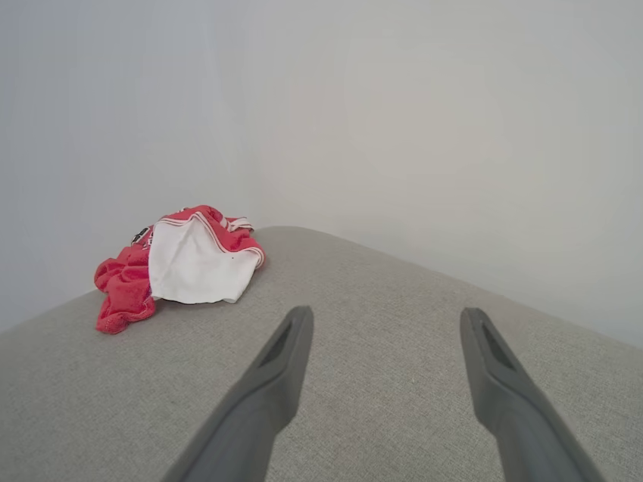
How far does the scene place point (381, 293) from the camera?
0.422 metres

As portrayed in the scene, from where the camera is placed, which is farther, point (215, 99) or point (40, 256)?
point (215, 99)

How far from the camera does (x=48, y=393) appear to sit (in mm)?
358

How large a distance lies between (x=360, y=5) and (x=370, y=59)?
0.078 meters

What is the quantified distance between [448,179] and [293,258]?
26.5 cm

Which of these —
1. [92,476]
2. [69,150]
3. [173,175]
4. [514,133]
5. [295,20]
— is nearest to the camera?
[92,476]

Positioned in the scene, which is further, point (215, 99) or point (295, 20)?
point (215, 99)

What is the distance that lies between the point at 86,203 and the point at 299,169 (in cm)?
44.2

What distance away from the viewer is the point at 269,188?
3.126 feet

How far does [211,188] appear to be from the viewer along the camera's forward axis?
1028 millimetres

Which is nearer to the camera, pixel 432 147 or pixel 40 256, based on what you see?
pixel 432 147

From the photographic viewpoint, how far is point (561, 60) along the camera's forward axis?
0.403 metres

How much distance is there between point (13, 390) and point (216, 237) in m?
0.238

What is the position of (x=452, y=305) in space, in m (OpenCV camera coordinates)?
(0.142, 0.070, 0.390)

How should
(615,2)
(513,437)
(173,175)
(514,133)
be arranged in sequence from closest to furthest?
(513,437), (615,2), (514,133), (173,175)

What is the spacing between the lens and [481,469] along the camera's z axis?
0.732 ft

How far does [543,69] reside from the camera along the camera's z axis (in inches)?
16.52

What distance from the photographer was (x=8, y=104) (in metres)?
0.721

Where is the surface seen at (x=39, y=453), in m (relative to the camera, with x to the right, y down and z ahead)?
(-0.213, 0.162, 0.305)

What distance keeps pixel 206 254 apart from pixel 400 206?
13.41 inches

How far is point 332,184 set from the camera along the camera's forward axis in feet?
2.529

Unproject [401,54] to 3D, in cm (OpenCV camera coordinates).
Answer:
(11.9, -28.0, 55.5)

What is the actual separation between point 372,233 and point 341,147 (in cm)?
17.2
